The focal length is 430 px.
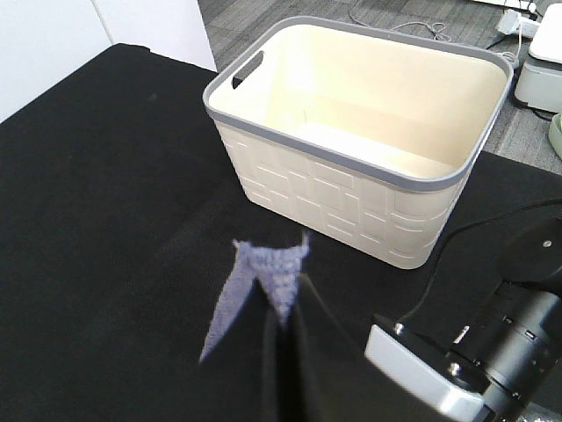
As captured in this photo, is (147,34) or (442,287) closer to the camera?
(442,287)

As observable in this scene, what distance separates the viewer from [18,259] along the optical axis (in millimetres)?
723

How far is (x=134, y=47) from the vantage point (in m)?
1.11

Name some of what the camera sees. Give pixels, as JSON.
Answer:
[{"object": "towel", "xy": [273, 265]}]

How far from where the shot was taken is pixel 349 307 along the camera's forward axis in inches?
23.19

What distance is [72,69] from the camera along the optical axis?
3.647 feet

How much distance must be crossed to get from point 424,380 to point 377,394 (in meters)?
0.28

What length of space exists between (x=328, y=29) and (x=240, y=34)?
2.05m

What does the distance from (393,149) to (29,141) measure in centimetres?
75.1

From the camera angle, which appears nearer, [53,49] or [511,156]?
[53,49]

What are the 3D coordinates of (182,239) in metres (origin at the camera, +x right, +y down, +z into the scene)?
(-0.157, 0.077, 0.702)

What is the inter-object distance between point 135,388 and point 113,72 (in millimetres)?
762

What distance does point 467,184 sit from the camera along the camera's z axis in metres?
0.69

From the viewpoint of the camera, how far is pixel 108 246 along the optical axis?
71.4 cm

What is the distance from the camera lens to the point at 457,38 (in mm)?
2250

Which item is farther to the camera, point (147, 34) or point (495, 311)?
point (147, 34)

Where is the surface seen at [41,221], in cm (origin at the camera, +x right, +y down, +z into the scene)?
(-41.9, 5.2, 77.2)

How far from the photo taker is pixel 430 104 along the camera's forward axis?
0.67m
